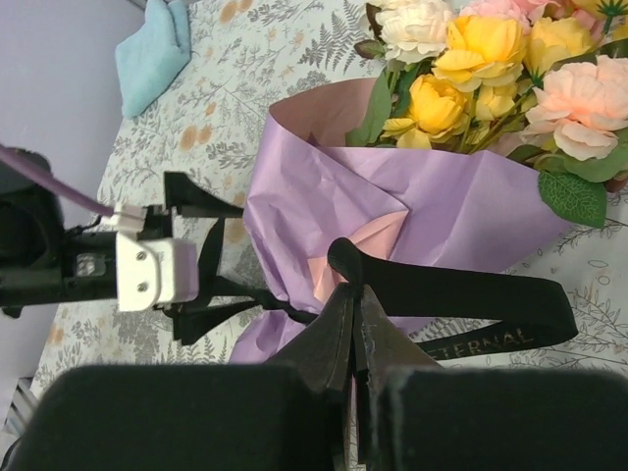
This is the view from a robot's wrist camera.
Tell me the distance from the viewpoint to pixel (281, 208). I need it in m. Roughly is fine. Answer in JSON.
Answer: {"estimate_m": 0.30}
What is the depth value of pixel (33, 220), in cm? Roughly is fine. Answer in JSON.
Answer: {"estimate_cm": 30}
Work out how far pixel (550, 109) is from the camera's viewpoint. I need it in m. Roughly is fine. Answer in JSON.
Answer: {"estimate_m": 0.23}
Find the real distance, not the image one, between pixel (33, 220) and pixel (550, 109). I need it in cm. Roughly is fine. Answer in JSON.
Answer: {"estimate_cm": 33}
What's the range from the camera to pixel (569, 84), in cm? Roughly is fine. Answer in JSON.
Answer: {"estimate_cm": 22}
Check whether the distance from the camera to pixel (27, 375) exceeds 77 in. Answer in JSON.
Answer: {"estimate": false}
